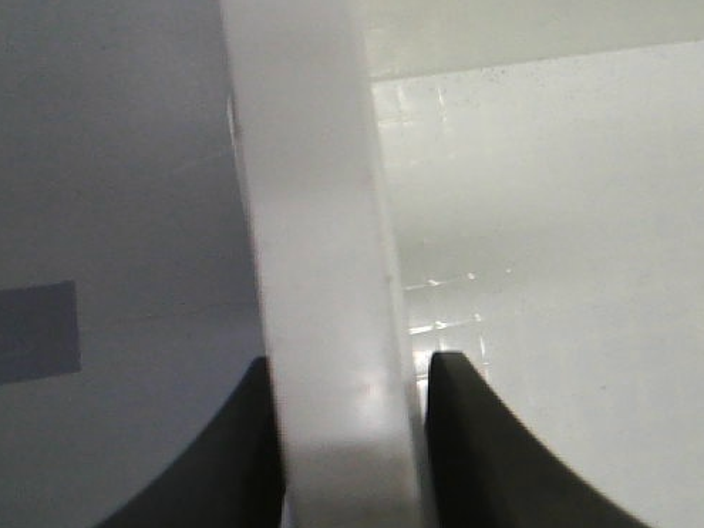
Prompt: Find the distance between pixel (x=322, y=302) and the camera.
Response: Approx. 86 millimeters

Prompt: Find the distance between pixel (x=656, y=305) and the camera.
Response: Approx. 303 millimeters

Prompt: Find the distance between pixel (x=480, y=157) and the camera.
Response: Approx. 294 millimeters

